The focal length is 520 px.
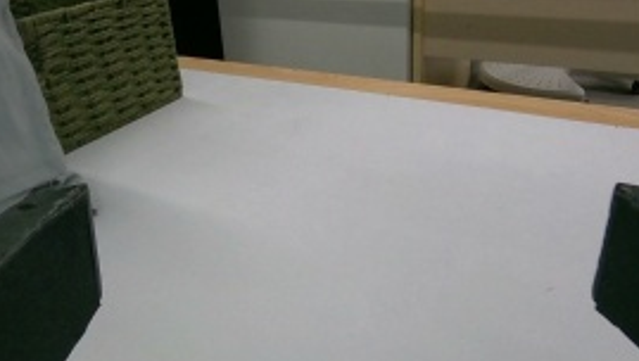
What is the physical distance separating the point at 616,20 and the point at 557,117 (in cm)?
100.9

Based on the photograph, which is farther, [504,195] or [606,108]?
[606,108]

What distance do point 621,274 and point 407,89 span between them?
0.516 meters

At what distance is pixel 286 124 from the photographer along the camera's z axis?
1.553ft

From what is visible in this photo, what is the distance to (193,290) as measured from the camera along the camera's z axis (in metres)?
0.284

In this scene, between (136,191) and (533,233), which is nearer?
(533,233)

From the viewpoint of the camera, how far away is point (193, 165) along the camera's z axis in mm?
414

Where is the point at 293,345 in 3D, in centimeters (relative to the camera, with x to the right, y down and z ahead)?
(-1.3, 7.8, 24.5)

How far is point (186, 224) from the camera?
34.0 cm

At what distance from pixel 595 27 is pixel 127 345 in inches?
55.66

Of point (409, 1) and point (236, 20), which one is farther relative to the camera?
point (236, 20)

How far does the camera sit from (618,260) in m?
0.085

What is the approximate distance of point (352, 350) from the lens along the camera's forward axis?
242 mm

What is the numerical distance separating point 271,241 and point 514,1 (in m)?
1.326

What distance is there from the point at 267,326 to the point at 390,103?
294 millimetres

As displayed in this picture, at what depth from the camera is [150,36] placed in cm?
50.2

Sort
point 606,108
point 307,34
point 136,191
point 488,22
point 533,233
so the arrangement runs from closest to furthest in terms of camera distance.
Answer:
point 533,233 < point 136,191 < point 606,108 < point 488,22 < point 307,34

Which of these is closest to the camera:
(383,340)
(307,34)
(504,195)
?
(383,340)

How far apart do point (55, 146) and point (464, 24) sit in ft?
4.477

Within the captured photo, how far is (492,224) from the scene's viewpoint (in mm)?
319

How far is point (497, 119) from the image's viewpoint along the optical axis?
0.445 m

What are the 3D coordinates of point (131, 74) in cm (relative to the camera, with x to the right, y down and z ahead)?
(-18.2, -10.3, 49.2)

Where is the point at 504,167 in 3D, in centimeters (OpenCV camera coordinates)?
(13.3, -1.0, 37.7)
